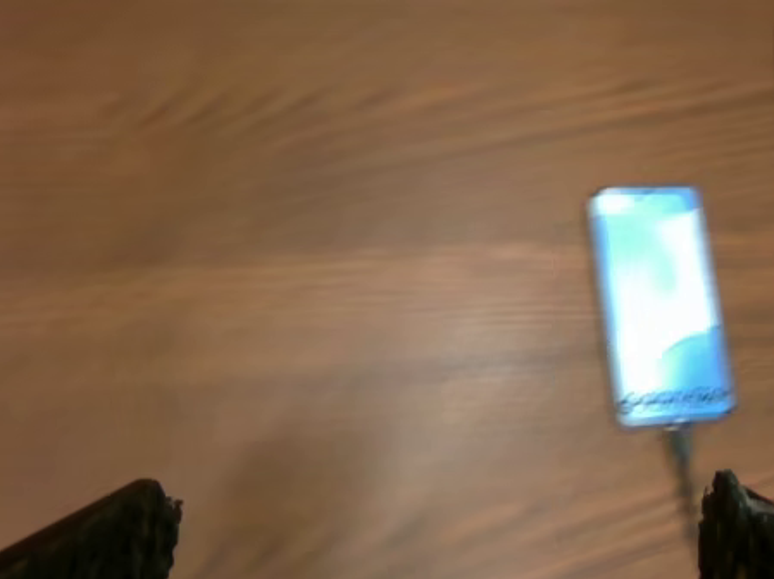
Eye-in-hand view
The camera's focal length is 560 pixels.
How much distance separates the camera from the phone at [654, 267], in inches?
15.0 inches
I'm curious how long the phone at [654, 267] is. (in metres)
0.164 metres
